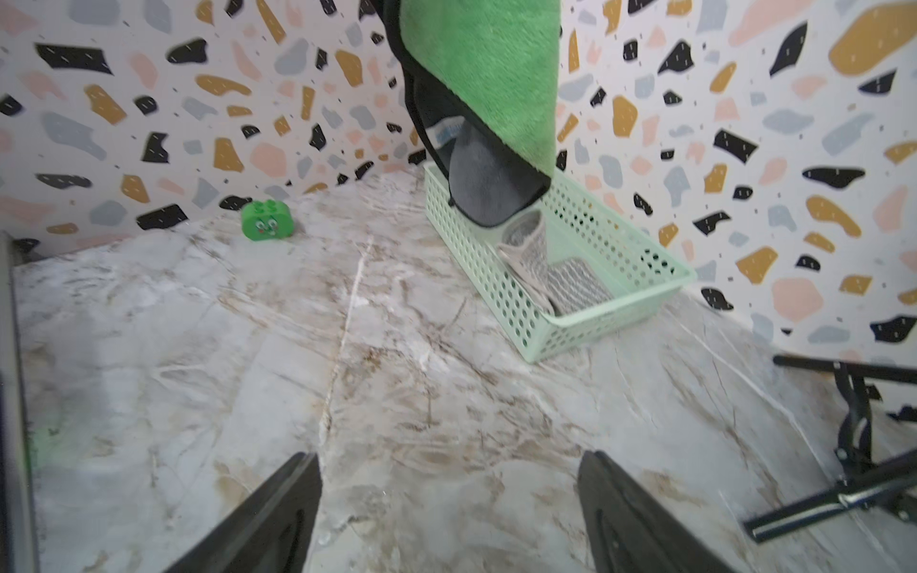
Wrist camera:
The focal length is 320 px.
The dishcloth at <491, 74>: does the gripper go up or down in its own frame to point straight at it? Up.
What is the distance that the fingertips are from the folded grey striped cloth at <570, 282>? 402 millimetres.
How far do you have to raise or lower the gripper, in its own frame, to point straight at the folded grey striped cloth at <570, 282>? Down by 114 millimetres.
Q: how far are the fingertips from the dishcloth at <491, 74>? 218 millimetres.
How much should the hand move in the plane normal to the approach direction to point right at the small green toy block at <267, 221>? Left by 252 millimetres, down by 35 millimetres.
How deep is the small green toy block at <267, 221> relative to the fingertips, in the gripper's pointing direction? 360 millimetres.
